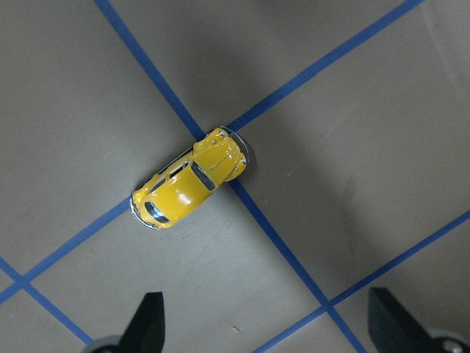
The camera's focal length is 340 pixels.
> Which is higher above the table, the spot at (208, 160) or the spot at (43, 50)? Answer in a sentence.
The spot at (208, 160) is higher.
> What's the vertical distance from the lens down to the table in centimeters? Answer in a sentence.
The camera is at 31.2 cm.
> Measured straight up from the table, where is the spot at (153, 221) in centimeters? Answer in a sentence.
Its height is 2.0 cm.
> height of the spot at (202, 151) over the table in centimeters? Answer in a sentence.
Its height is 1.6 cm.
